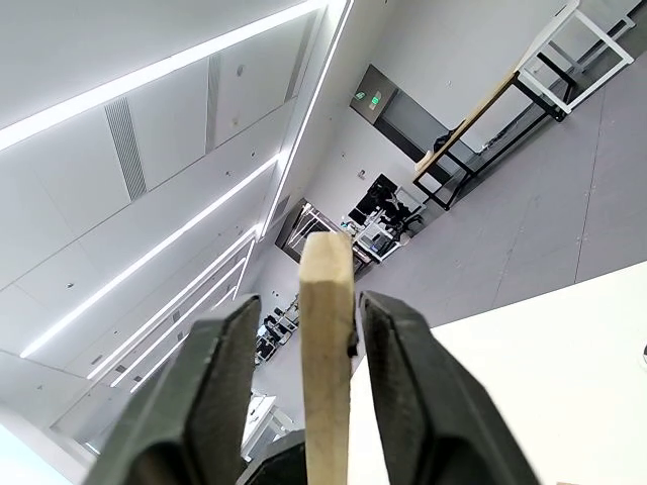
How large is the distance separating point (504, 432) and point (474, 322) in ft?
1.972

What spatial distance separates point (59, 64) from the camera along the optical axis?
1504 mm

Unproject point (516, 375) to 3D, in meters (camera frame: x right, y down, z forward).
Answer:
(0.271, 0.151, 0.423)

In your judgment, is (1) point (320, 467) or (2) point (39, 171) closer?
(1) point (320, 467)

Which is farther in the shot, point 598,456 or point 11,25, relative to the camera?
point 11,25

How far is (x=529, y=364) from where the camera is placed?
419mm

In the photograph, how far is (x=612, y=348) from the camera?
1.104ft

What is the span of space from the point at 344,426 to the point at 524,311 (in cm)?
51.4

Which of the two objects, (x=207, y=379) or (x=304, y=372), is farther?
(x=304, y=372)

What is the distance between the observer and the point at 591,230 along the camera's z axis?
1.557 metres

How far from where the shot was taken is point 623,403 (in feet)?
0.947

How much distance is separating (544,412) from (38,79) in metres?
2.259

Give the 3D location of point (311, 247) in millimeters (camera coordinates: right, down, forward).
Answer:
(-2, -6, 95)

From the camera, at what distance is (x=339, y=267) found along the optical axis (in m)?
0.085

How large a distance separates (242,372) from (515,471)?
6.4cm

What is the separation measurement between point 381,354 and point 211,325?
4.5cm

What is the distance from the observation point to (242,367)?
0.085 meters

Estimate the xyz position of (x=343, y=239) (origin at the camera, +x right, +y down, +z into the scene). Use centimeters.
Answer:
(0.7, -0.8, 9.7)

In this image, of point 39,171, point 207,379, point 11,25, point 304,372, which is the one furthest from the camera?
point 39,171

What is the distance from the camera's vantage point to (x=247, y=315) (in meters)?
0.089

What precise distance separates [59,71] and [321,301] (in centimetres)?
218.9

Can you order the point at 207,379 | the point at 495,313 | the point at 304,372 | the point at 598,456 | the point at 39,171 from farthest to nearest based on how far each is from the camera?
1. the point at 39,171
2. the point at 495,313
3. the point at 598,456
4. the point at 304,372
5. the point at 207,379

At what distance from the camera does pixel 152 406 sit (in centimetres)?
5.7
